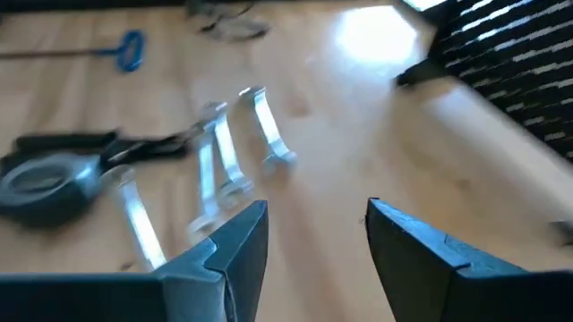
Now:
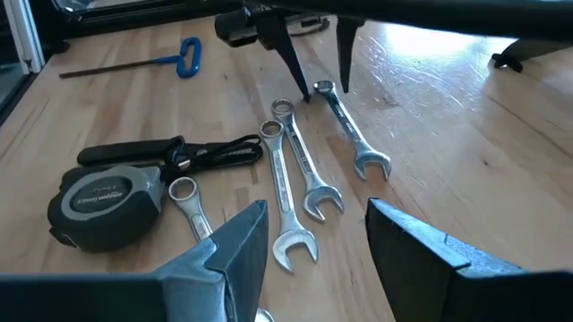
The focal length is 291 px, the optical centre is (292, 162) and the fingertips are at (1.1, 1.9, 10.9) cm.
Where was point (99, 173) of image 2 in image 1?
[39, 159]
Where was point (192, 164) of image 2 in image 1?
[130, 154]
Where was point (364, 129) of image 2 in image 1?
[280, 133]
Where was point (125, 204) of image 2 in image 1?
[63, 188]
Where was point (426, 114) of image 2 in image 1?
[332, 123]
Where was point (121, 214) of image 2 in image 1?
[57, 197]
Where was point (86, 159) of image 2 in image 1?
[25, 144]
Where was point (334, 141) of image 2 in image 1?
[251, 142]
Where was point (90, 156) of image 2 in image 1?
[29, 141]
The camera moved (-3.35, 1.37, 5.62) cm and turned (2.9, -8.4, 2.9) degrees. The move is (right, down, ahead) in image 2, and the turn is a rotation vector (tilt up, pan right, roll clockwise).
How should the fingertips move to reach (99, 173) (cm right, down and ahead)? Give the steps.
In image 1: (39, 159)
Lens distortion: small, but the parallax is too slight for a reliable depth
Depth ~ 20.5 cm
Right of the camera ~ -13.8 cm
Down from the camera ~ 0.8 cm
Offset = (right, down, depth) - fingertips = (-13.8, 0.8, 20.5) - (1.1, 1.9, 10.9) = (-14.9, -1.1, 9.6) cm
Is that point where the fingertips would close? no
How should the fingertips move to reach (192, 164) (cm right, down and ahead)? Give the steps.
In image 1: (130, 154)
Lens distortion: small, but the parallax is too slight for a reliable depth
Depth ~ 23.6 cm
Right of the camera = (x - centre x) * depth / focal length = (192 - 292) * 23.6 / 291 = -8.1 cm
Down from the camera = (y - centre y) * depth / focal length = (164 - 162) * 23.6 / 291 = 0.2 cm
Offset = (right, down, depth) - fingertips = (-8.1, 0.2, 23.6) - (1.1, 1.9, 10.9) = (-9.2, -1.7, 12.7) cm
Is that point where the fingertips would close? no
